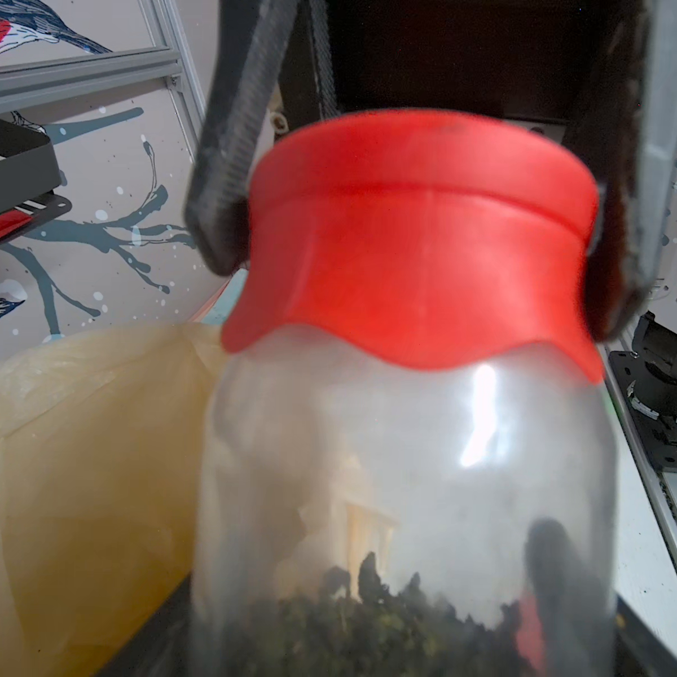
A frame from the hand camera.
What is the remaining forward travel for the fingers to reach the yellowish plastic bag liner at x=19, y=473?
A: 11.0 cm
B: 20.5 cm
A

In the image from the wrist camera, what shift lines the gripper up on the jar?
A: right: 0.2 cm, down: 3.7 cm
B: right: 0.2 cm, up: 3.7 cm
B

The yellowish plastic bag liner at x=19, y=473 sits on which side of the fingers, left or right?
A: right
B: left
B

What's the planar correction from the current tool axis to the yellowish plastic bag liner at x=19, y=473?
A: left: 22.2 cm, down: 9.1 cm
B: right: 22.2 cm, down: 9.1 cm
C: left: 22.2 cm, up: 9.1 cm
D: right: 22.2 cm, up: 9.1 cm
A

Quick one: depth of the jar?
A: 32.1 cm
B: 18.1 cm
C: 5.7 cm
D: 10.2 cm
C

